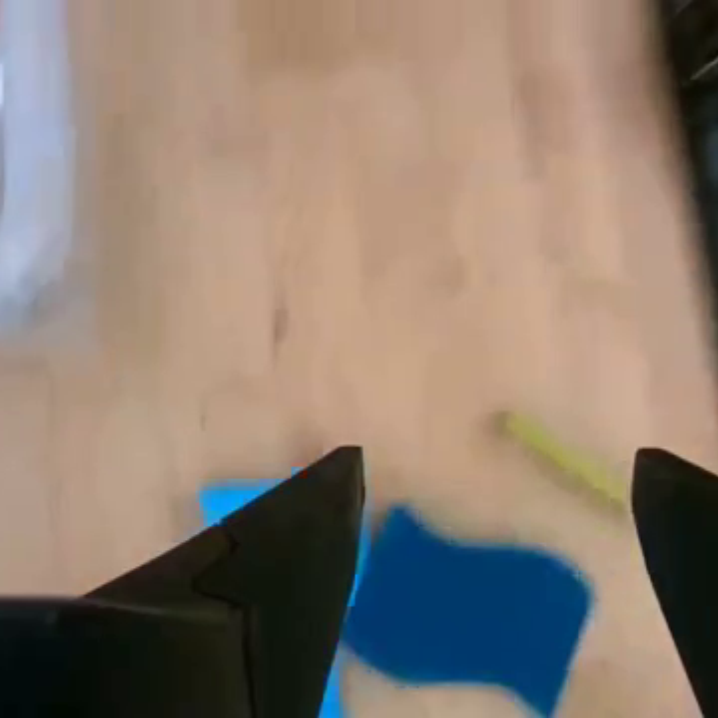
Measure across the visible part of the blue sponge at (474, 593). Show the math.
Real span ≈ 6.0 cm
Endpoints: (447, 680), (489, 547)
Span in pixels = √((489 - 447)² + (680 - 547)²) = 139 px
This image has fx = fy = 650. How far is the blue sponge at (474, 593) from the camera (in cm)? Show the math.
Depth = focal length × real span / span in pixels = 650 × 6.0 / 139 = 28.1 cm
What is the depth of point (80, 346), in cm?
27.1
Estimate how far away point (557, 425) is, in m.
0.322
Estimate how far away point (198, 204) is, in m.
0.294
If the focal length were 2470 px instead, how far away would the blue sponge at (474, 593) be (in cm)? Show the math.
Depth = focal length × real span / span in pixels = 2470 × 6.0 / 139 = 106.6 cm
